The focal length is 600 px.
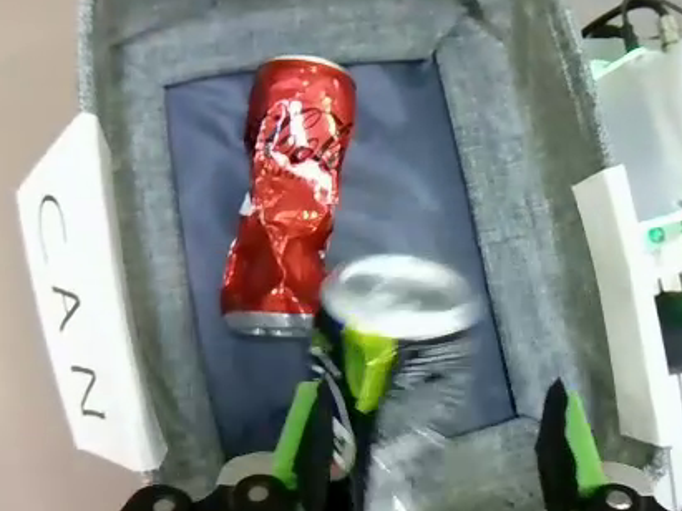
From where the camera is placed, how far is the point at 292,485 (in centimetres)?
10.9

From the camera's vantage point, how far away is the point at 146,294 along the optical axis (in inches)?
10.80

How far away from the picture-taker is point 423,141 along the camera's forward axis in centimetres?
32.9

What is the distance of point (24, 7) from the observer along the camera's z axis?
303 mm

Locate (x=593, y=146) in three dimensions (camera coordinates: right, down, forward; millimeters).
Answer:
(116, -51, 259)

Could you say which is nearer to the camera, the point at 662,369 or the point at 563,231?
the point at 662,369

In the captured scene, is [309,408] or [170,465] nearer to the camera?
[309,408]

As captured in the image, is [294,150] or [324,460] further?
[294,150]

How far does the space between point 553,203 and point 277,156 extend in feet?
0.477

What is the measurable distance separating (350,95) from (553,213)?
0.406ft

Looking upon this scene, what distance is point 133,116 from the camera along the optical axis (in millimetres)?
286

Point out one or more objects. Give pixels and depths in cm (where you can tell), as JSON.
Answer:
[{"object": "dark can", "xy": [402, 364]}, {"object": "red can", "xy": [289, 198], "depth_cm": 26.8}, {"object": "can basket", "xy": [525, 163], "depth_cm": 31.6}]

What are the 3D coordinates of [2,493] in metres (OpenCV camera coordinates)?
(-0.180, 0.122, 0.264)

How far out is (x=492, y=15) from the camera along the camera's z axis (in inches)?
12.35

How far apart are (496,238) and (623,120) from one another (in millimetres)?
183

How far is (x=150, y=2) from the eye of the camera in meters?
0.262

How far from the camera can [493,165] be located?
324 mm

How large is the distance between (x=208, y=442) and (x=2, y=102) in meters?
0.216
